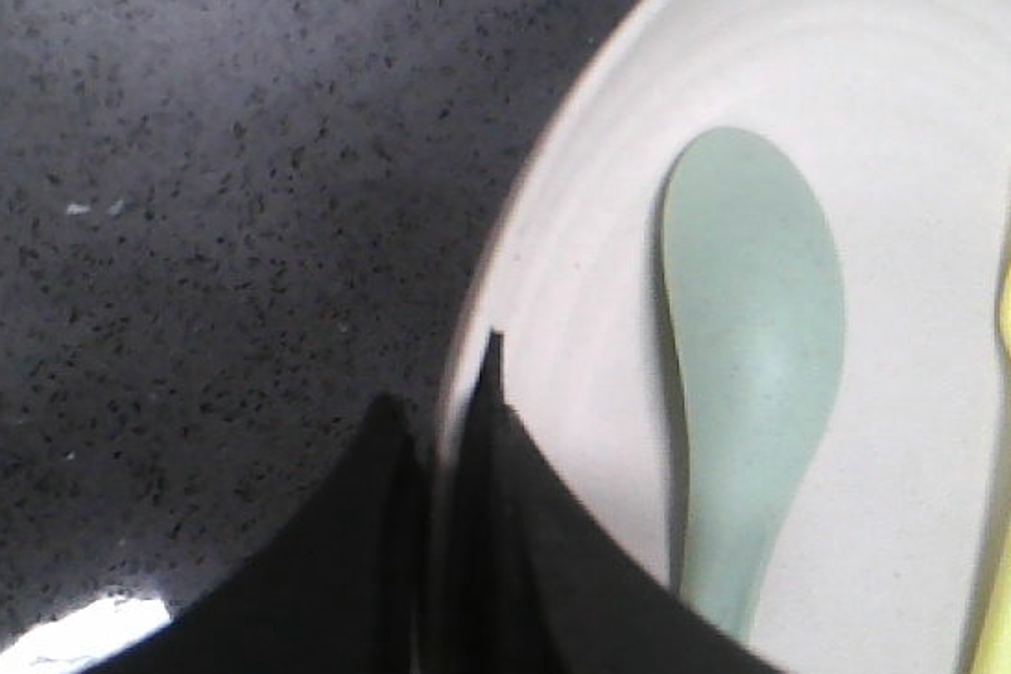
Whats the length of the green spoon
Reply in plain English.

It's 8.3 cm long.

